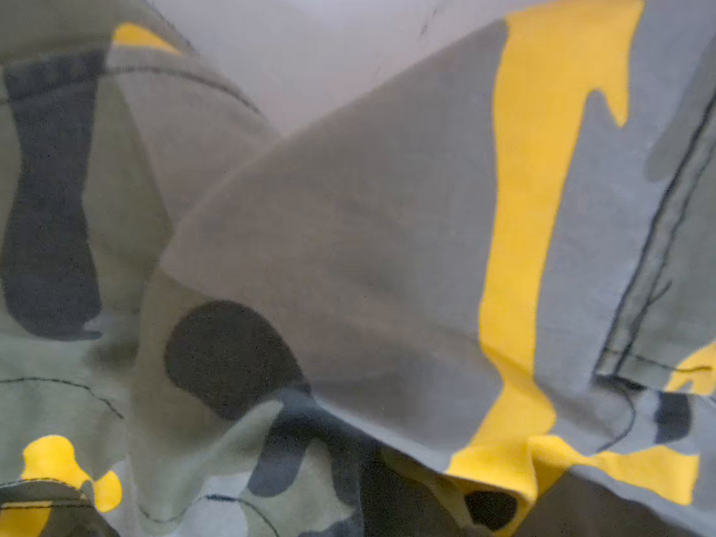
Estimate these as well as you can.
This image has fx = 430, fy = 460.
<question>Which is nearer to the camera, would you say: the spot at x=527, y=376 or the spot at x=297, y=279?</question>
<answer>the spot at x=297, y=279</answer>
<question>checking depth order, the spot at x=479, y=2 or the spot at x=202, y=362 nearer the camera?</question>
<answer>the spot at x=202, y=362</answer>
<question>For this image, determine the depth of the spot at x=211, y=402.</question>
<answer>approx. 85mm</answer>
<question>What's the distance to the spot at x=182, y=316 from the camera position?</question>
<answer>approx. 83mm</answer>
